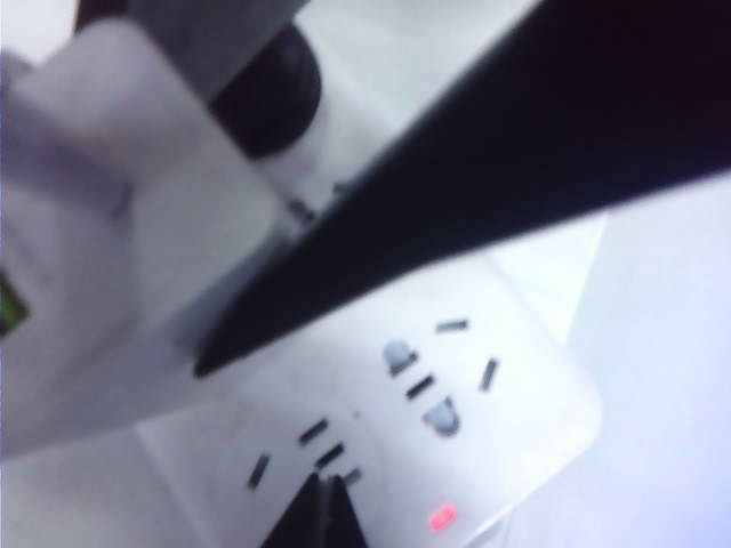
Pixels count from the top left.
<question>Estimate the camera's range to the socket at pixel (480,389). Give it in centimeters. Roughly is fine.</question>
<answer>15 centimeters.</answer>
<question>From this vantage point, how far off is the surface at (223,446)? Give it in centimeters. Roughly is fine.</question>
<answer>15 centimeters.</answer>
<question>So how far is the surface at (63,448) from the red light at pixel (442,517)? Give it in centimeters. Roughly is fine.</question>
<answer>11 centimeters.</answer>
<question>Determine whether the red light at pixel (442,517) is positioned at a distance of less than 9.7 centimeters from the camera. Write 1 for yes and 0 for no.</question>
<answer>0</answer>
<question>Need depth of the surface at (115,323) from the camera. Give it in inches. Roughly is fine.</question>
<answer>2 inches.</answer>
